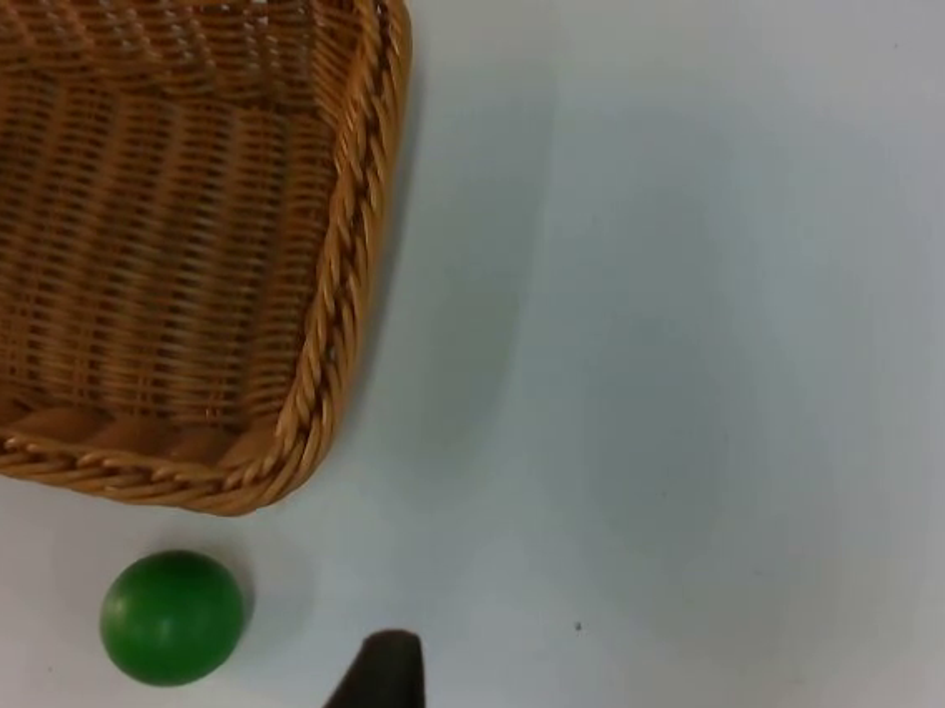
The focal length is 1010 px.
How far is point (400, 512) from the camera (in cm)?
35.9
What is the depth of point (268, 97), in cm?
38.5
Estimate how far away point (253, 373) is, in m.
0.360
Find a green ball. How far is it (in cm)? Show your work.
Pixel: (172, 617)
Opposite edges: (124, 570), (221, 666)
Apparent span = √((221 - 124)² + (666 - 570)²) = 136 px
Physical span ≈ 4.4 cm
Distance from the camera = focal length · physical span / apparent span = 1010 · 4.4 / 136 = 32.7 cm
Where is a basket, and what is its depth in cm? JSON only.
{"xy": [345, 268], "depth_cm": 31.5}
